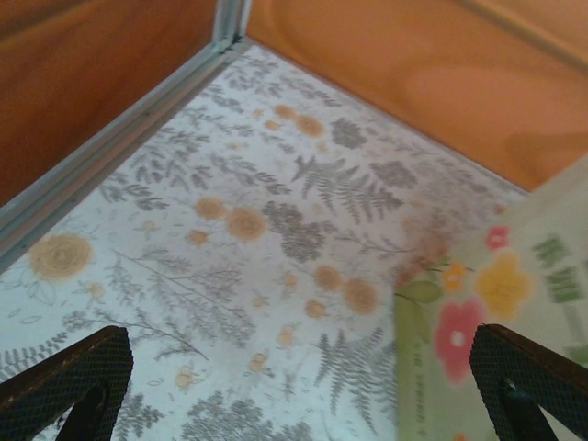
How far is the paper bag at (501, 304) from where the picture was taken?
9.7 inches.
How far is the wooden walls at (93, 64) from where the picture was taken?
14.6 inches.
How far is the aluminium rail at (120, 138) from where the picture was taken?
16.4 inches.
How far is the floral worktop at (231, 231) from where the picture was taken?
15.0 inches.
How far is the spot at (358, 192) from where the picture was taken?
18.4 inches.
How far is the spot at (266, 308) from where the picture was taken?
13.7 inches.
